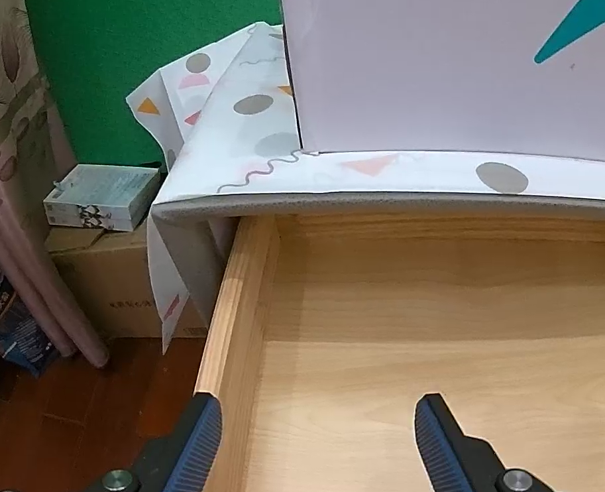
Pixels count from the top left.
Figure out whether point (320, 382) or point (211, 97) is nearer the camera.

point (320, 382)

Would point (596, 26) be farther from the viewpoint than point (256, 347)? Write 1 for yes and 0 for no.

0

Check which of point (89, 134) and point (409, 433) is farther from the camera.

point (89, 134)

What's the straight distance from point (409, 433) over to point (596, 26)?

28.5 cm

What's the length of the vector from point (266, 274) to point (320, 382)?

10.2 cm

